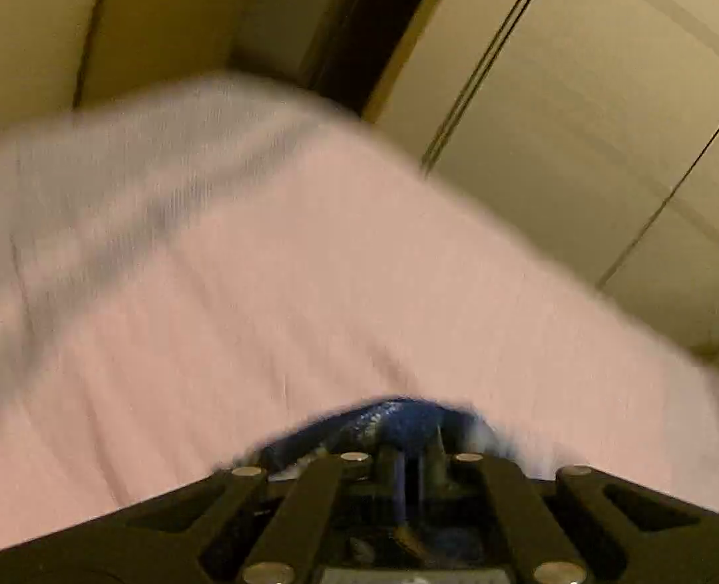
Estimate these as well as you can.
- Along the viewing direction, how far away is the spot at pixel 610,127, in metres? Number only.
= 1.559
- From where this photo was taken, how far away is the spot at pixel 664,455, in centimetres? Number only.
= 68.8
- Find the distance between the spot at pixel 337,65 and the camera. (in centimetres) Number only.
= 252.6
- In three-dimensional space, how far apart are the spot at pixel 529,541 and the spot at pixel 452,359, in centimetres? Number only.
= 60.1
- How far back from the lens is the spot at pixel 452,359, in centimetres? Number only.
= 65.3
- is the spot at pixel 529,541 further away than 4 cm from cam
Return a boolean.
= True
